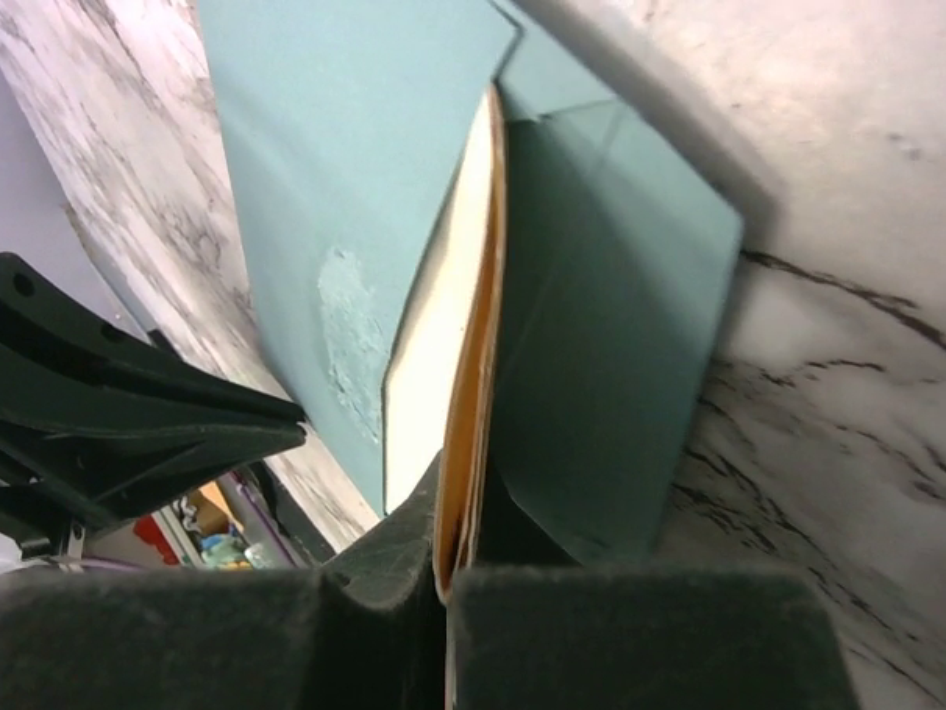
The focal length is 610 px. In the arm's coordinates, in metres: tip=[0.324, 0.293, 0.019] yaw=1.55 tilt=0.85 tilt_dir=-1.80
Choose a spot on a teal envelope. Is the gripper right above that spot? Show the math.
Teal envelope: at (345, 100)
Going straight down, the gripper lands at: (477, 454)
Error right in the picture ≈ -0.031 m
Error up in the picture ≈ 0.077 m
Picture right, in the arm's axes = (cos(yaw), sin(yaw)) = (cos(1.55), sin(1.55)) = (0.021, 1.000)
Picture up, in the arm's axes = (-sin(yaw), cos(yaw)) = (-1.000, 0.021)
Move = error right × picture right + error up × picture up = -0.031 × (0.021, 1.000) + 0.077 × (-1.000, 0.021) = (-0.078, -0.029) m
Goal = tip + move = (0.324, 0.293) + (-0.078, -0.029) = (0.246, 0.264) m
Distance to move = √((-0.078)² + (-0.029)²) = 0.083 m
Lined up (within 0.02 m)? 0.083 ≥ 0.02, so no
